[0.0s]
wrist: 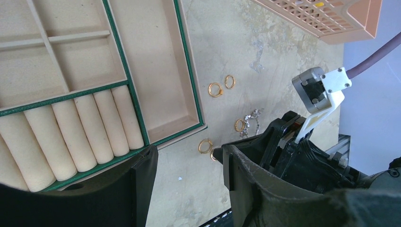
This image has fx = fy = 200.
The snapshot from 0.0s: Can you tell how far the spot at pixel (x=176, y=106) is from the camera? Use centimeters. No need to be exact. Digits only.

23

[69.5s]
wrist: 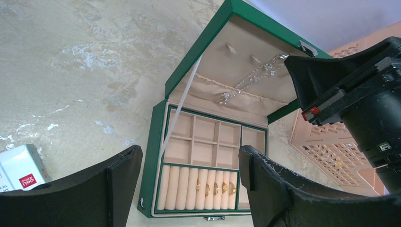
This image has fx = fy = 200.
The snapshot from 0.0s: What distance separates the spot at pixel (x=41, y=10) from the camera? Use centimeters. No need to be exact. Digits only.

15

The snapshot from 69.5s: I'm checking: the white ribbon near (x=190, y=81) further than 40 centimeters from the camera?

no

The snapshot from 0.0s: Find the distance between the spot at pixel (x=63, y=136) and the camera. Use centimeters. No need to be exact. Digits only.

16

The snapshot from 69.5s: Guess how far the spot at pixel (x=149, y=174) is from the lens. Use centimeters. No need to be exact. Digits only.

30

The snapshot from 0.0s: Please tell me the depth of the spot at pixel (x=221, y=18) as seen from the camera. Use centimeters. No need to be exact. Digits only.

30

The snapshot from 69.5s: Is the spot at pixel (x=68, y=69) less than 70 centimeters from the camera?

yes

